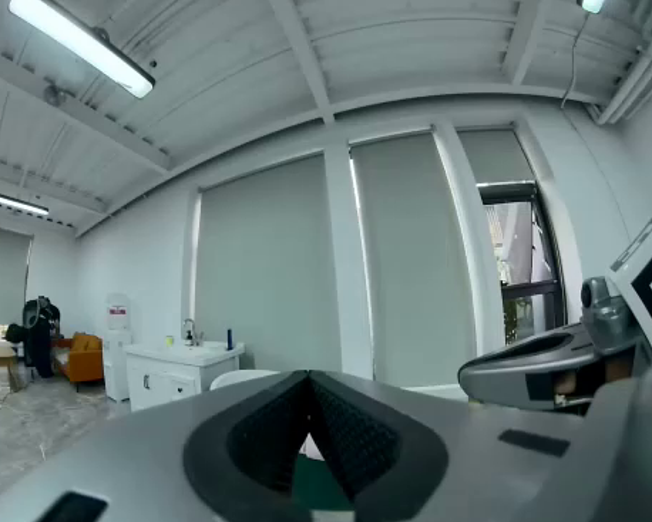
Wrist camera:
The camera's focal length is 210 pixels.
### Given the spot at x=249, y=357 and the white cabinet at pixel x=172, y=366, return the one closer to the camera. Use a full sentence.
Between the spot at x=249, y=357 and the white cabinet at pixel x=172, y=366, the one closer to the camera is the white cabinet at pixel x=172, y=366.

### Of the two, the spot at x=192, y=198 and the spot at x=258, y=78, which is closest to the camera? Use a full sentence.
Depth-wise, of the spot at x=192, y=198 and the spot at x=258, y=78, the nearer is the spot at x=258, y=78.

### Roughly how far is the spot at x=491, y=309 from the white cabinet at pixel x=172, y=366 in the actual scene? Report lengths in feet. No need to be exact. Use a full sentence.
The distance of the spot at x=491, y=309 from the white cabinet at pixel x=172, y=366 is about 7 feet.

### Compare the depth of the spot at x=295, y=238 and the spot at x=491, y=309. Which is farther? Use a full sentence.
Between the spot at x=295, y=238 and the spot at x=491, y=309, the more distant from the lens is the spot at x=295, y=238.

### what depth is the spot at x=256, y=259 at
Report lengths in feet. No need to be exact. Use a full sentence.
The distance from the camera to the spot at x=256, y=259 is 6 feet.

